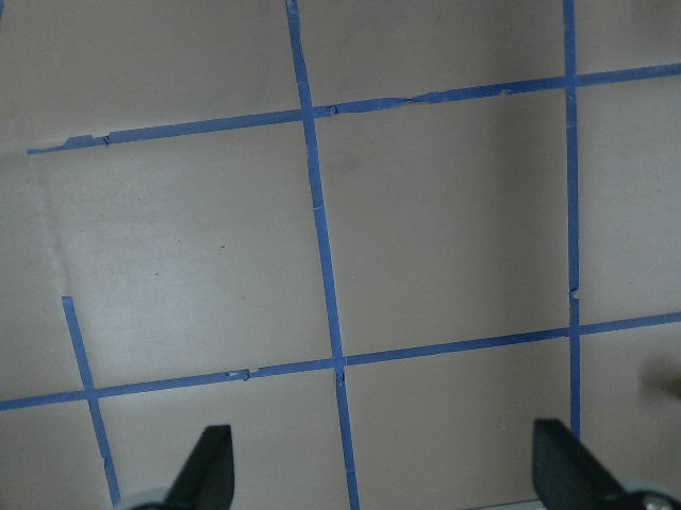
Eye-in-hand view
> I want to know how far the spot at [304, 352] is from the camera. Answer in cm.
48.7 cm
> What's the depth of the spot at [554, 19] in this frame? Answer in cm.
43.1 cm
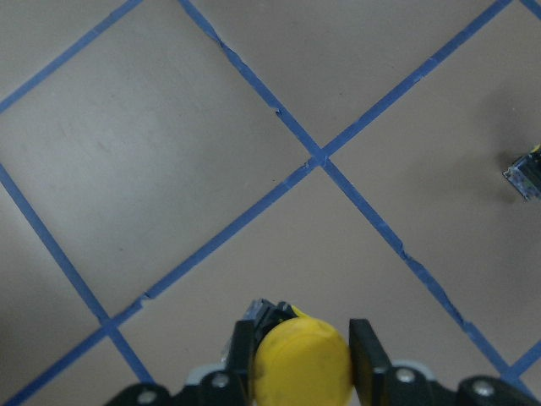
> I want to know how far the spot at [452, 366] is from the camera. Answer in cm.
32.2 cm
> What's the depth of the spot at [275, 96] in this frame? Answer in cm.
36.3 cm
